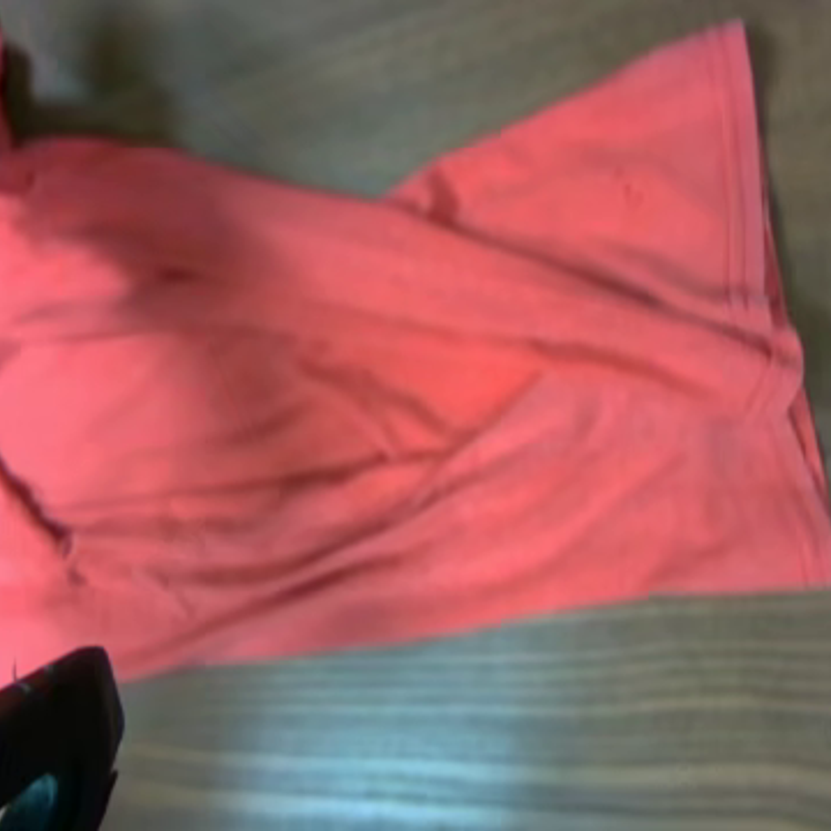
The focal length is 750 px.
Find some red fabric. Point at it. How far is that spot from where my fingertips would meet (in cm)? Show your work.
Where the fingertips would meet: at (491, 689), depth ~ 9.5 cm
Red fabric: at (248, 418), depth ~ 41.5 cm
Forward = object depth - fingertip depth = 41.5 - 9.5 = 32.0 cm
Right of the fingertips ~ -13.6 cm
Down from the fingertips ~ -3.2 cm
Total distance = sqrt(forward**2 + right**2 + down**2) = sqrt(32.0**2 + (-13.6)**2 + (-3.2)**2) = 34.9 cm
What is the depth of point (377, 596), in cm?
38.8
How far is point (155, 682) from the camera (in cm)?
44.6
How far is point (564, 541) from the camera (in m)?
0.353
